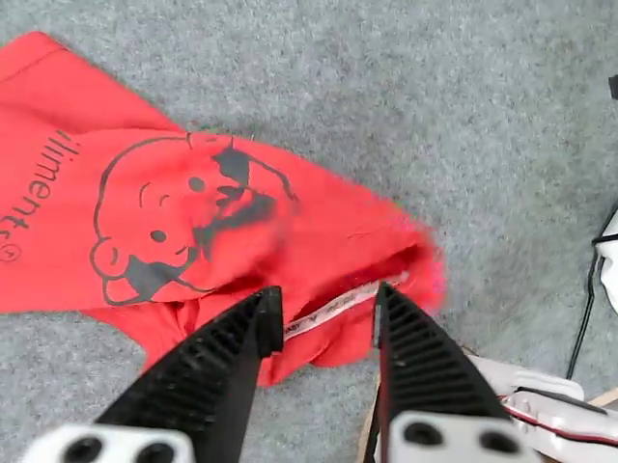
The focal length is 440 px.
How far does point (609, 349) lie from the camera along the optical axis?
0.35 meters

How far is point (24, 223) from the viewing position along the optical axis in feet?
0.91

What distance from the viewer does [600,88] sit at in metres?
0.37

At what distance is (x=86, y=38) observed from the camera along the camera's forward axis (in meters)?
0.31

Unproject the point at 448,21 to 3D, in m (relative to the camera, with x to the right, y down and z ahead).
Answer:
(0.122, -0.165, 0.357)

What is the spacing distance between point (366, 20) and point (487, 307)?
0.24 metres

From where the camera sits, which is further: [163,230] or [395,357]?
[163,230]

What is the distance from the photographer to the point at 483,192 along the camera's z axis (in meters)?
0.34

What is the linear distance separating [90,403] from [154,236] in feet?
0.39

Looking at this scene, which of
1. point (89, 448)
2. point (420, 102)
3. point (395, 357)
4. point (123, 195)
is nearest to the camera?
point (89, 448)

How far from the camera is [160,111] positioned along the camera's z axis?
31.6cm

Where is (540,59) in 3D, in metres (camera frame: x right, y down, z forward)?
(0.201, -0.138, 0.365)

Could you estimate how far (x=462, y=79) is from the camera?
353mm

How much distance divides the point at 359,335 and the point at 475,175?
0.511 ft

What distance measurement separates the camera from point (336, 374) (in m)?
0.32

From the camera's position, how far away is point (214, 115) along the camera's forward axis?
1.055 feet

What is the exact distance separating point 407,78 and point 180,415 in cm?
32.4

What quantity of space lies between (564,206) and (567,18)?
0.16 metres

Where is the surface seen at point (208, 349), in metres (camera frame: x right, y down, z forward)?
(-0.021, 0.029, 0.103)

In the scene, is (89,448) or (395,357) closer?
(89,448)

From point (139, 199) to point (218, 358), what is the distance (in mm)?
211

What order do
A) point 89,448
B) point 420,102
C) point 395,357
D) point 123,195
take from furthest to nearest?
point 420,102, point 123,195, point 395,357, point 89,448
